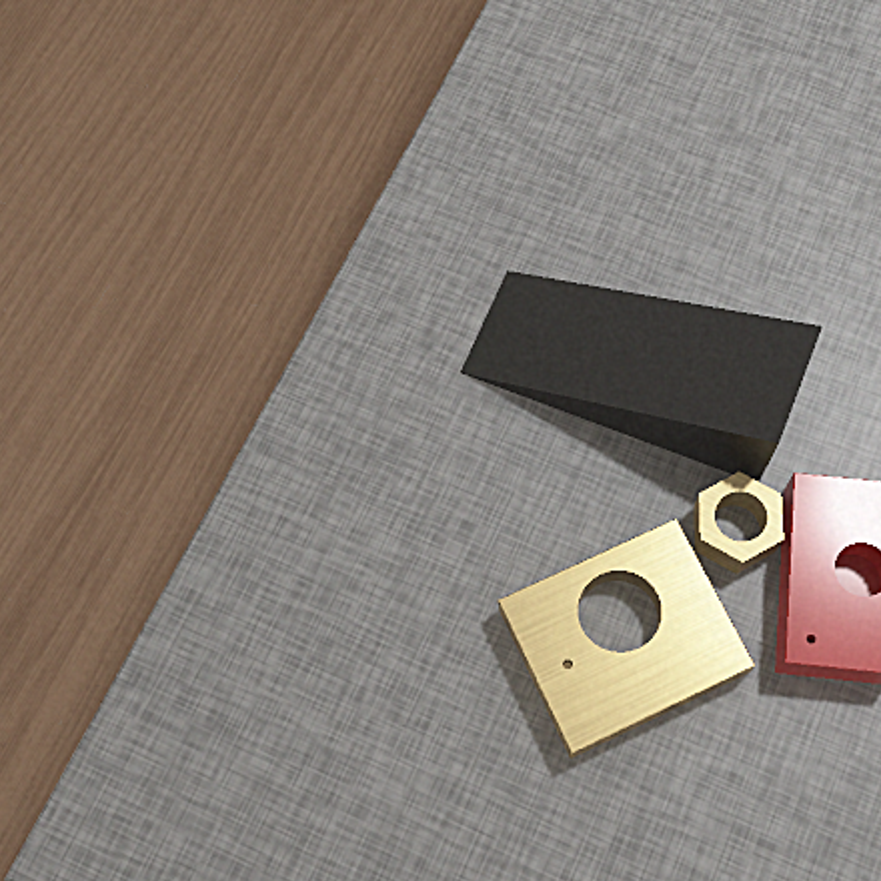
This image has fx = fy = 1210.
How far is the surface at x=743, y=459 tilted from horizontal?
About 90 degrees
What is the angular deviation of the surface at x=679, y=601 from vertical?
About 90 degrees
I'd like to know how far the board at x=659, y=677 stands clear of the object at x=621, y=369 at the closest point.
About 0.038 m
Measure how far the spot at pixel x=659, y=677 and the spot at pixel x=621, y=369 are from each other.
About 0.149 m
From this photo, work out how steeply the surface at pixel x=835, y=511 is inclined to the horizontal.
About 0 degrees
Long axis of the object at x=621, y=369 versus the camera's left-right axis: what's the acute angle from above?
About 24 degrees
